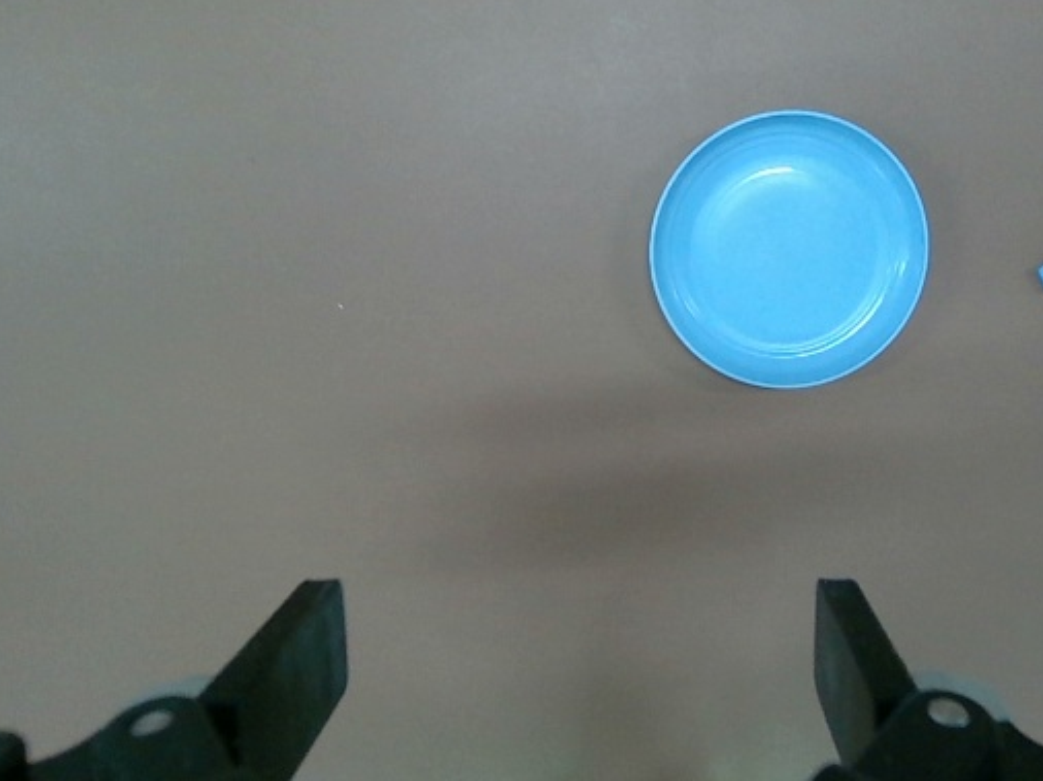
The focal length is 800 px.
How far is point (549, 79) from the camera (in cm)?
57.6
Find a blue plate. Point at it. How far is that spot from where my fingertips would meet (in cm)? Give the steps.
Where the fingertips would meet: pixel (582, 597), depth ≈ 16.4 cm
Blue plate: pixel (790, 248), depth ≈ 58.1 cm
Forward = object depth - fingertip depth = 58.1 - 16.4 = 41.7 cm
Right of the fingertips ≈ 12.5 cm
Down from the fingertips ≈ -9.7 cm
Total distance = √(forward² + right² + down²) = √(41.7² + 12.5² + (-9.7)²) = 44.6 cm
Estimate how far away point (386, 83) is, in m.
0.58
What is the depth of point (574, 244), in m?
0.59
